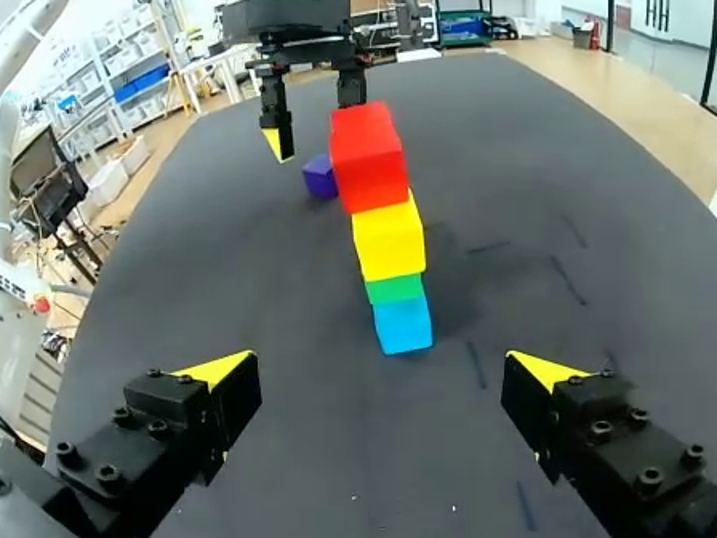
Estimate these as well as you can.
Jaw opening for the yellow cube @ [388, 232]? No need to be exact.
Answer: 3 centimeters
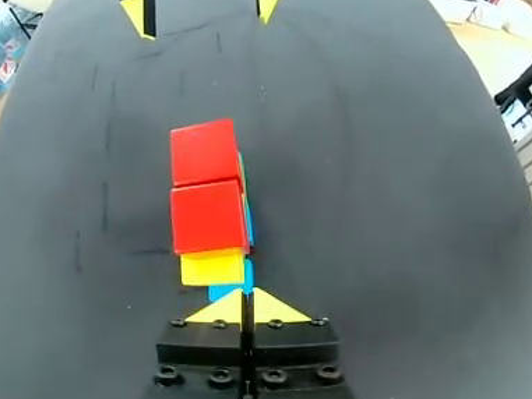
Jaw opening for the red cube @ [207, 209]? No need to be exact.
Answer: 3 centimeters
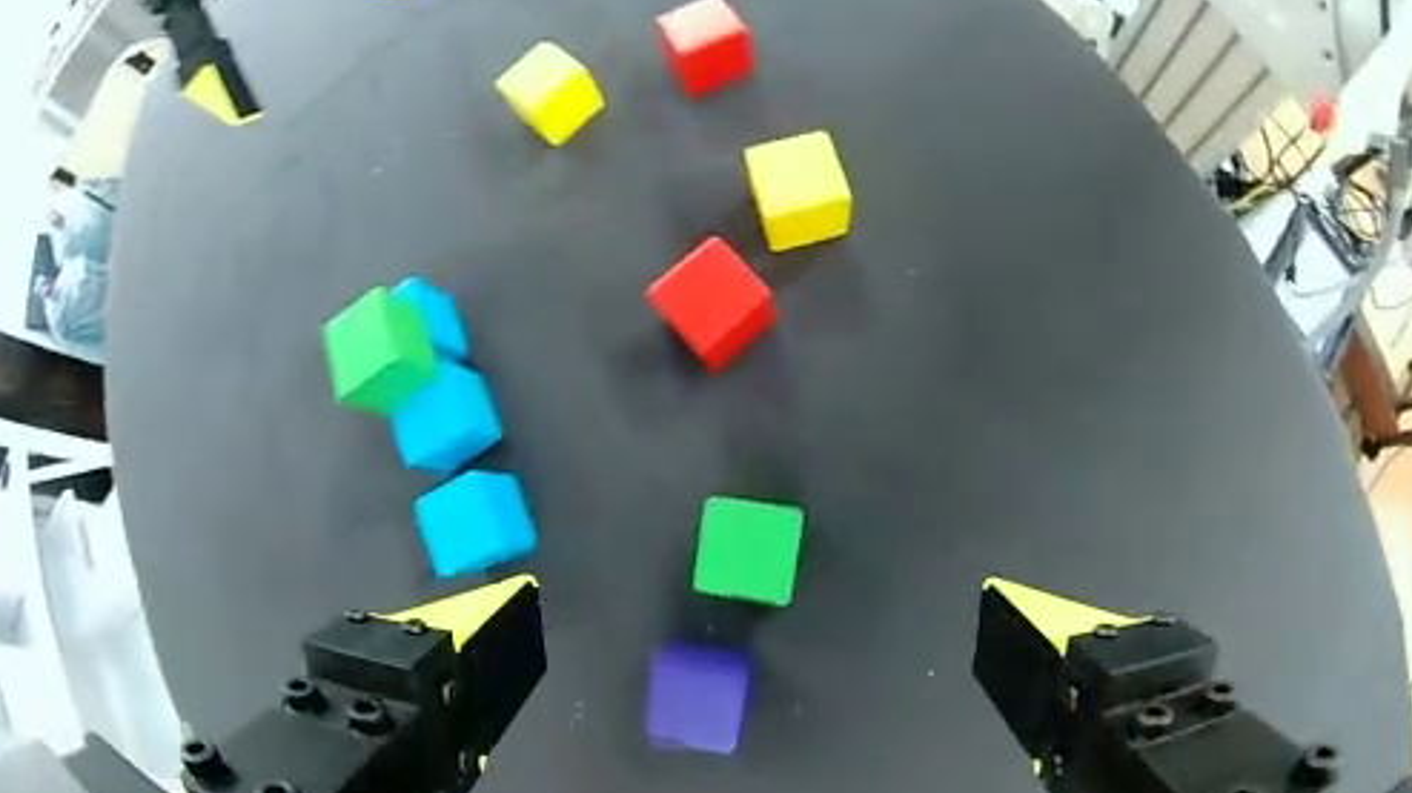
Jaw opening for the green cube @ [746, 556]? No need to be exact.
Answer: 3 centimeters
